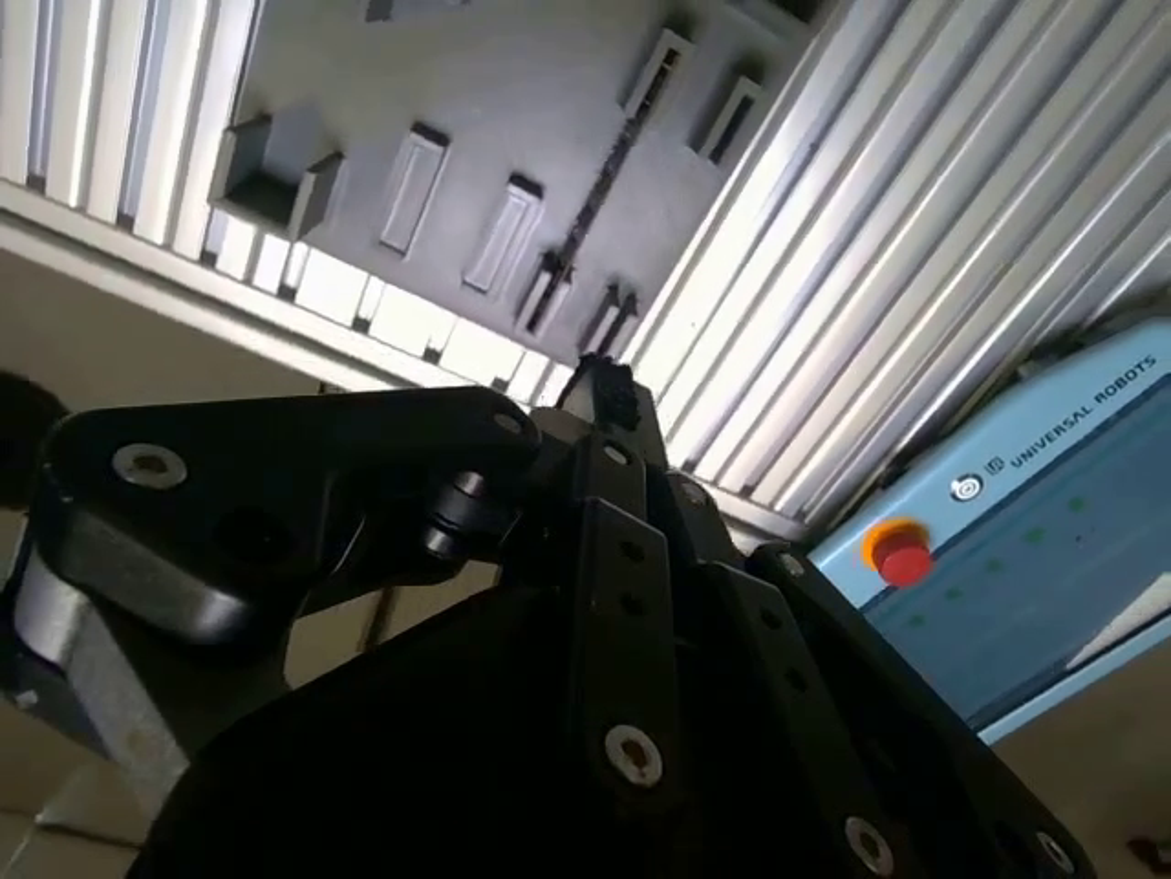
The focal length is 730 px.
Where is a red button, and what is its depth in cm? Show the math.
Location: (901, 557)
Edges: (890, 535), (914, 582)
Apparent size = √((914 − 890)² + (582 − 535)²) = 53 px
Real size ≈ 2.9 cm
Depth = focal length × real size / apparent size = 730 × 2.9 / 53 = 39.9 cm
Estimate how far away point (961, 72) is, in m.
0.313
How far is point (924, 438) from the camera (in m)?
0.411
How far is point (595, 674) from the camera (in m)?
0.070
